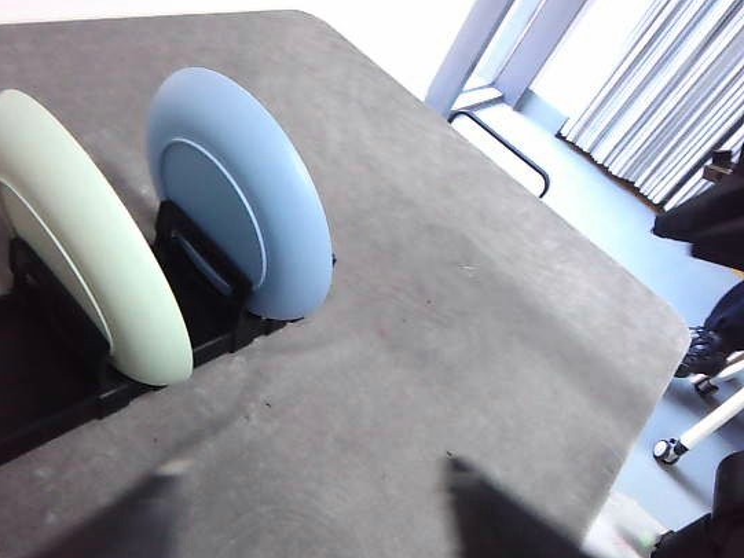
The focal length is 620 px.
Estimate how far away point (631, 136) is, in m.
3.316
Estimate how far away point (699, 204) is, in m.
0.379
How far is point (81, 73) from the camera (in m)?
0.701
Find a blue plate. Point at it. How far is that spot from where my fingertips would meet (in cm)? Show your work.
Where the fingertips would meet: pixel (319, 478), depth ≈ 12.3 cm
Blue plate: pixel (223, 160), depth ≈ 39.7 cm
Ahead = object depth − fingertip depth = 39.7 − 12.3 = 27.4 cm
Right of the fingertips ≈ -5.9 cm
Down from the fingertips ≈ -13.7 cm
Total distance = √(ahead² + right² + down²) = √(27.4² + (-5.9)² + (-13.7)²) = 31.2 cm
